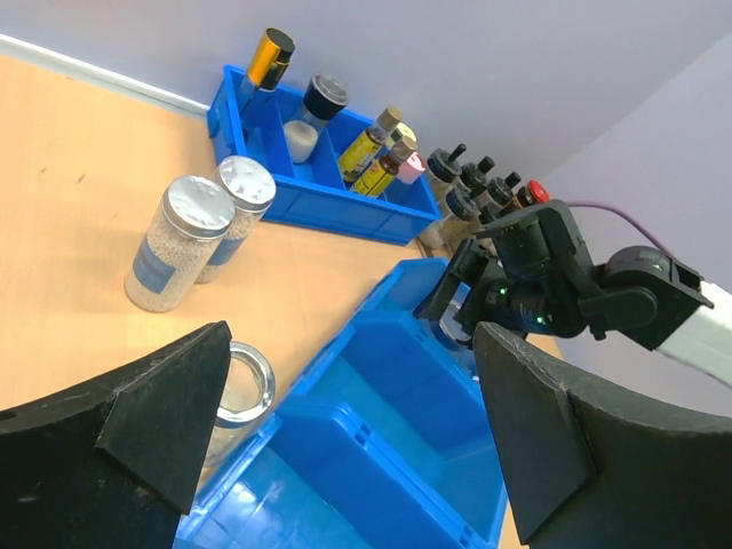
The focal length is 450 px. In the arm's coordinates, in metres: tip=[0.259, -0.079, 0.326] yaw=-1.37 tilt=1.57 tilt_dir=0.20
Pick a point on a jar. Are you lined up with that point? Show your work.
Jar: at (191, 220)
Where the gripper would land if lowered vertically: (131, 510)
Error right in the picture ≈ -0.043 m, after correcting for the viewing angle (in raw pixels, the point is right of the landing spot)
Error up in the picture ≈ 0.180 m
Picture right, in the arm's axes = (cos(yaw), sin(yaw)) = (cos(-1.37), sin(-1.37)) = (0.199, -0.980)
Picture up, in the arm's axes = (-sin(yaw), cos(yaw)) = (0.980, 0.199)
Move = error right * picture right + error up * picture up = -0.043 * (0.199, -0.980) + 0.180 * (0.980, 0.199) = (0.168, 0.078) m
New position = tip + move = (0.259, -0.079) + (0.168, 0.078) = (0.427, -0.001) m
Distance to move = sqrt(0.168^2 + 0.078^2) = 0.185 m
Lined up (within 0.02 m)? 0.185 >= 0.02, so no
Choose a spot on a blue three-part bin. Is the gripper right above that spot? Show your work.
Blue three-part bin: at (374, 456)
Where the gripper would land if lowered vertically: (131, 510)
Error right in the picture ≈ 0.162 m
Error up in the picture ≈ 0.044 m
Picture right, in the arm's axes = (cos(yaw), sin(yaw)) = (cos(-1.37), sin(-1.37)) = (0.199, -0.980)
Picture up, in the arm's axes = (-sin(yaw), cos(yaw)) = (0.980, 0.199)
Move = error right * picture right + error up * picture up = 0.162 * (0.199, -0.980) + 0.044 * (0.980, 0.199) = (0.075, -0.150) m
New position = tip + move = (0.259, -0.079) + (0.075, -0.150) = (0.334, -0.229) m
Distance to move = sqrt(0.075^2 + (-0.150)^2) = 0.168 m
Lined up (within 0.02 m)? 0.168 >= 0.02, so no
